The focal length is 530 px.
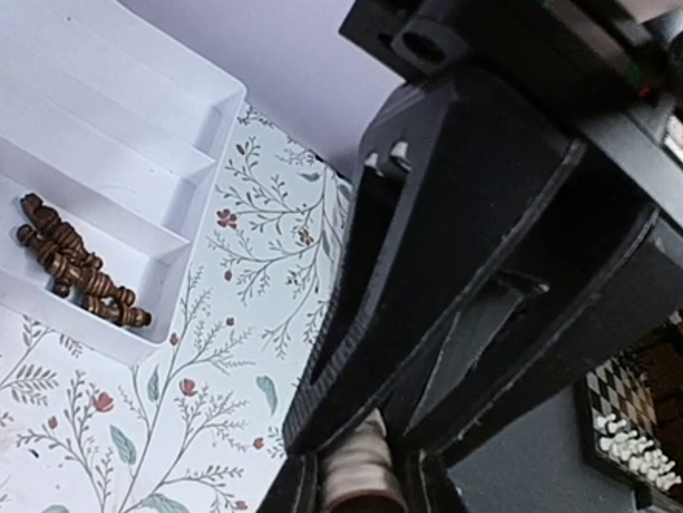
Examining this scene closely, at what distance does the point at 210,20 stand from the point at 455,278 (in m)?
0.511

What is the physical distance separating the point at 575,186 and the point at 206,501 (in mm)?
271

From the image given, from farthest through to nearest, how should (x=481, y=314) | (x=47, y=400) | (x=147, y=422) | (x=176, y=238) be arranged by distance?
1. (x=176, y=238)
2. (x=147, y=422)
3. (x=47, y=400)
4. (x=481, y=314)

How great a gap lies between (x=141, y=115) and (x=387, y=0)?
0.348 meters

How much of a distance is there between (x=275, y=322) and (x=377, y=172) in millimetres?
276

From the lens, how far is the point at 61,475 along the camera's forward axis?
22.9 cm

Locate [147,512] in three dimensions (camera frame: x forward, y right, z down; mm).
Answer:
(249, -104, 139)

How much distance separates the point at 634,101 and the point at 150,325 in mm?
290

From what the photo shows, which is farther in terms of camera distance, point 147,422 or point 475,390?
point 147,422

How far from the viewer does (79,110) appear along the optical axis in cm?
33.8

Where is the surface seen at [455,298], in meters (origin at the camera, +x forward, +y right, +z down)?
(0.083, 0.018, 0.007)

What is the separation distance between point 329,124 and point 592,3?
0.510 meters

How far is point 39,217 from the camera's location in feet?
0.907

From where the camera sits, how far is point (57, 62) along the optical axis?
1.144 ft

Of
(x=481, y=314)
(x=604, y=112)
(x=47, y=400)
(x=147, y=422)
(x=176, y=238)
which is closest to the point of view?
(x=604, y=112)

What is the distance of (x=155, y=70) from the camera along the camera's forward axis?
420 mm

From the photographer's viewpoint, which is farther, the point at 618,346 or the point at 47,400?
the point at 47,400

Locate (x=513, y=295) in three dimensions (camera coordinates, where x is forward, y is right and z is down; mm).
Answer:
(98, 33, 8)

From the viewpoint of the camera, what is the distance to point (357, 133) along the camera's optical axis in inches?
22.47

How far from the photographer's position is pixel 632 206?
7.9 centimetres

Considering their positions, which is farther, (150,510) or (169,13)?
(169,13)

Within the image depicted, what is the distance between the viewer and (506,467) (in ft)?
1.504

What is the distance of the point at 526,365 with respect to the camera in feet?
0.290
